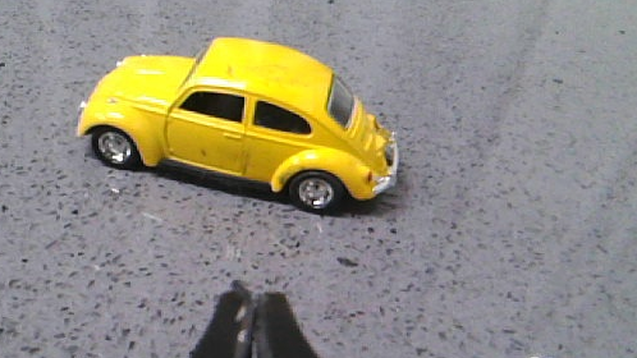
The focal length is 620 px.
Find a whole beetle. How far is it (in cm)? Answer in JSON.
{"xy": [242, 123], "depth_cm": 19.9}
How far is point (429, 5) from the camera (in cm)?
36.6
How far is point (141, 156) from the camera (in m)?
0.213
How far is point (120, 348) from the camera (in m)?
0.159
